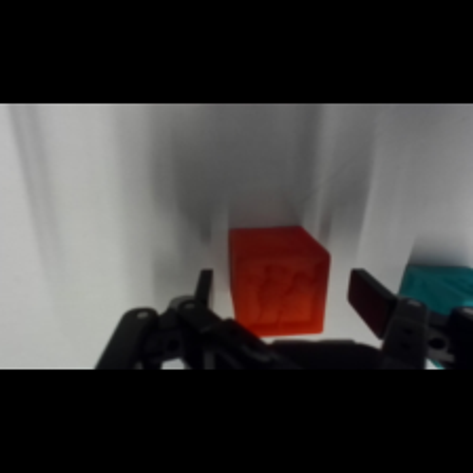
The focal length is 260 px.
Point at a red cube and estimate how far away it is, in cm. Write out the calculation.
Pixel: (277, 277)
Edge pixels: (230, 284), (325, 279)
Size in pixels = sqrt((325 - 230)^2 + (284 - 279)^2) = 95 px
Actual size: about 5.5 cm
Distance = focal length * actual size / size in pixels = 260 * 5.5 / 95 = 15.1 cm
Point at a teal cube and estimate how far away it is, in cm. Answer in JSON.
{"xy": [442, 284], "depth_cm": 17.8}
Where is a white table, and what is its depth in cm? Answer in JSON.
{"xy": [85, 233], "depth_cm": 18.0}
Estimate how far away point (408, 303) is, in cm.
10.8
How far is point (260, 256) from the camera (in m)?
0.14
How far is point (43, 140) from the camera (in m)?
0.16
